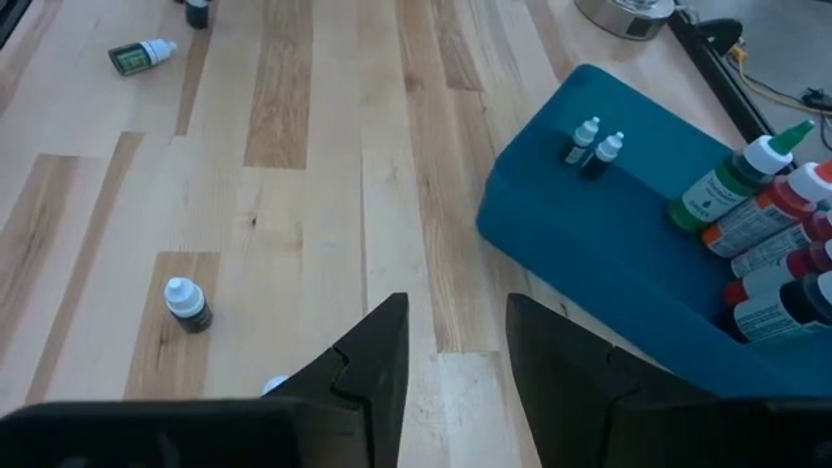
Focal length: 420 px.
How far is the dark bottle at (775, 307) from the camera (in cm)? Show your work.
Physical size ≈ 3.1 cm
Endpoints: (772, 291), (782, 337)
Apparent size = √((782 - 772)² + (337 - 291)²) = 47 px
Depth = focal length · physical size / apparent size = 420 · 3.1 / 47 = 27.7 cm
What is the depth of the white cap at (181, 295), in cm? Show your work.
Physical size ≈ 2.3 cm
Endpoints: (167, 282), (198, 312)
Apparent size = √((198 - 167)² + (312 - 282)²) = 43 px
Depth = focal length · physical size / apparent size = 420 · 2.3 / 43 = 22.5 cm
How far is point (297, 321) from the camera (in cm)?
26.6
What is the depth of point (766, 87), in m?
0.53
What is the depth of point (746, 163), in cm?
31.6
